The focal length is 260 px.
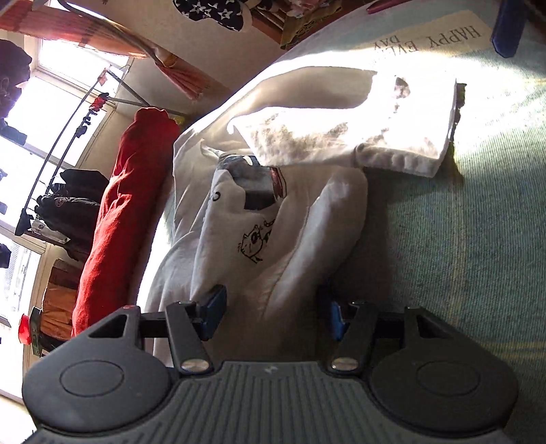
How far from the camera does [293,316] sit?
0.441 ft

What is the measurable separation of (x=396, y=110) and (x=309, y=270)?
13.1cm

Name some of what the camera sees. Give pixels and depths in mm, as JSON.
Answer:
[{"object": "green bed sheet", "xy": [460, 239], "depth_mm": 101}]

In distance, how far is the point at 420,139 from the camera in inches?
5.04

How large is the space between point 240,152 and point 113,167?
7.793 ft

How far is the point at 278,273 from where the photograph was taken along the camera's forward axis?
0.502 ft

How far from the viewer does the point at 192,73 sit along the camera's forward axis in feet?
5.122

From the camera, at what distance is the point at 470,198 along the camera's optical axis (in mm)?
102

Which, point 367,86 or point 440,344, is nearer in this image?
point 440,344

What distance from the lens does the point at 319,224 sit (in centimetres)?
14.8

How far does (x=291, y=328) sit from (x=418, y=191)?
0.348 ft

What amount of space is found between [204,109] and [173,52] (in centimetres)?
66.2

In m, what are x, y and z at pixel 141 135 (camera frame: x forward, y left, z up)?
(0.688, 0.404, 0.301)

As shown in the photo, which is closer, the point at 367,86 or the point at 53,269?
the point at 367,86

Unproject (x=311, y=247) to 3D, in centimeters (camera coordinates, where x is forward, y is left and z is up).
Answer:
(14.5, -2.4, -0.9)

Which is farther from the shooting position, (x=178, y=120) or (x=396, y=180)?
(x=178, y=120)

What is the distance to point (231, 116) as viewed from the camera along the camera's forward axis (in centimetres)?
25.7

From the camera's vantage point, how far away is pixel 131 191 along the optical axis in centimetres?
61.7
